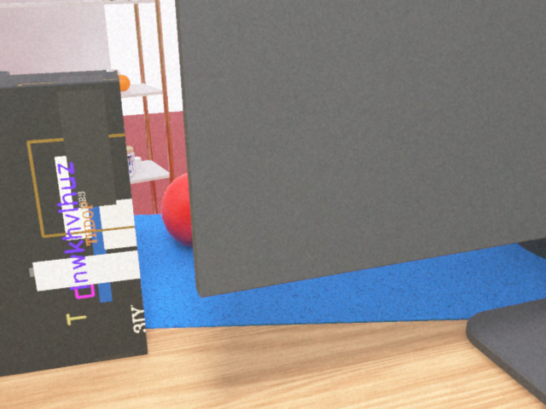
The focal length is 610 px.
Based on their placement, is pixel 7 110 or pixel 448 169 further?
pixel 7 110

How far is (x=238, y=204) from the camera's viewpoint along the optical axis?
24.8 centimetres

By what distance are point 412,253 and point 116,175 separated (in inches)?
7.06

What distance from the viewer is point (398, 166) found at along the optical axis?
0.267 metres

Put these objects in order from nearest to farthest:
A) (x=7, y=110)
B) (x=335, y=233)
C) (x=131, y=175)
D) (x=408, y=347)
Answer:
(x=335, y=233), (x=7, y=110), (x=408, y=347), (x=131, y=175)

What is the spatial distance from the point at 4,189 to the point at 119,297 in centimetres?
9.5

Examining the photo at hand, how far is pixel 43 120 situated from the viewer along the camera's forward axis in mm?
341

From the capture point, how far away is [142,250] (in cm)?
57.0

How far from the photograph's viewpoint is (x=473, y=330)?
40.3 centimetres

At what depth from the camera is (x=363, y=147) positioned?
0.847 feet

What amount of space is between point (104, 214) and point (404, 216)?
0.603 feet

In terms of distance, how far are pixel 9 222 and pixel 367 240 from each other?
21.1 centimetres

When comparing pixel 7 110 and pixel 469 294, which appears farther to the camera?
pixel 469 294

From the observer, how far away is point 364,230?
0.271 metres

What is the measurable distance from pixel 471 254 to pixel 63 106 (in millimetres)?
368

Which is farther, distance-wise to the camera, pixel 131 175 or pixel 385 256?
pixel 131 175

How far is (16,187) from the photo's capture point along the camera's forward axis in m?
0.349

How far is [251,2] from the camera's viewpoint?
0.225m

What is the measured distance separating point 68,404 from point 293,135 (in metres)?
0.223

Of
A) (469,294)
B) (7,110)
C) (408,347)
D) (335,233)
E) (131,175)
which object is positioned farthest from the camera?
(131,175)

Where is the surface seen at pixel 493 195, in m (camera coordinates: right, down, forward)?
(0.104, -0.004, 0.288)

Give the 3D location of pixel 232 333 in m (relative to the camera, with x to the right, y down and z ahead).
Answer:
(-0.028, 0.090, 0.428)

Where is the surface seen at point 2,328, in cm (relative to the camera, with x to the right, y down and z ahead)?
(-16.5, 7.6, 37.3)
